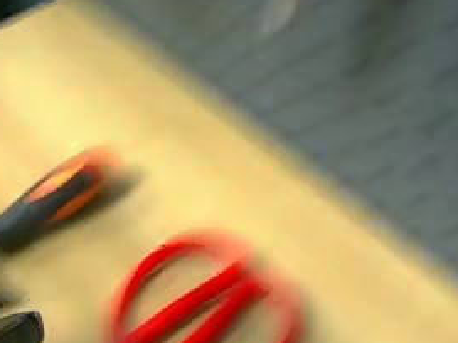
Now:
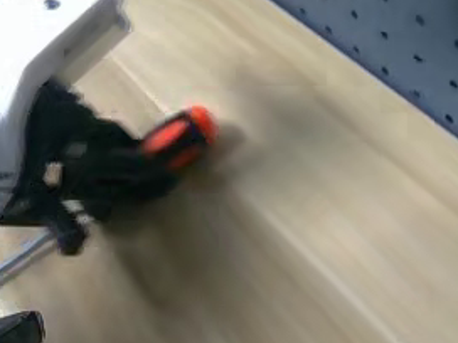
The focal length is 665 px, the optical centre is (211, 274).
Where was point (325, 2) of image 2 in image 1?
[233, 70]
